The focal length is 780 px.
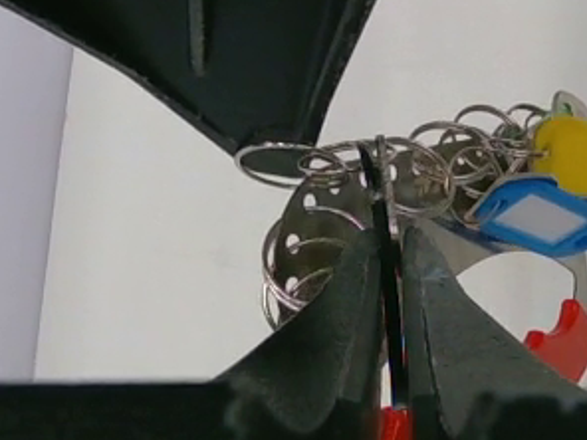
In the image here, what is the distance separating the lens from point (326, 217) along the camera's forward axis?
0.16 metres

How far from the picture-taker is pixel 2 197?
700mm

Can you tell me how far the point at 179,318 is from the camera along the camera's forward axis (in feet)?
1.86

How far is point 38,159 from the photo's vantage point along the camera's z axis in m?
0.71

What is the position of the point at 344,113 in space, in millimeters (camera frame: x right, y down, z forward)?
(30, -63, 459)

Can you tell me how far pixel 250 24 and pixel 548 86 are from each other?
0.881 ft

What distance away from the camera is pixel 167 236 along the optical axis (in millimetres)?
585

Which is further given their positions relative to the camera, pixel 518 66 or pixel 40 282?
pixel 40 282

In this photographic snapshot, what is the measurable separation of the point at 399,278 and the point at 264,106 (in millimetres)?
42

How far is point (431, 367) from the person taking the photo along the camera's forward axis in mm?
82

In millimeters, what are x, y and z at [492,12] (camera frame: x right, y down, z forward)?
(102, -106, 382)

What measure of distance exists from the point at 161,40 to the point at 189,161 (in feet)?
1.47

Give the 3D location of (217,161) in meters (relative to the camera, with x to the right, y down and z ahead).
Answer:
(-0.051, -0.041, 0.549)

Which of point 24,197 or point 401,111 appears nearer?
point 401,111

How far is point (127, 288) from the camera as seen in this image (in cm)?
62.1

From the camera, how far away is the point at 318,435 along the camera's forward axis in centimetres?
4.6

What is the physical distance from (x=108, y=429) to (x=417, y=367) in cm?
5.3

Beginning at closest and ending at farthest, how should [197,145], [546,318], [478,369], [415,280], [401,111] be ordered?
[478,369]
[415,280]
[546,318]
[401,111]
[197,145]

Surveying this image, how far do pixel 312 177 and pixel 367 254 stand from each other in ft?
0.12

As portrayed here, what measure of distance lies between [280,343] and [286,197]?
1.315ft

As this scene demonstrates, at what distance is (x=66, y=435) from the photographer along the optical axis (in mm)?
35

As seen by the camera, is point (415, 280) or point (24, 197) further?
point (24, 197)

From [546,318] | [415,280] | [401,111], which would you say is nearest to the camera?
[415,280]
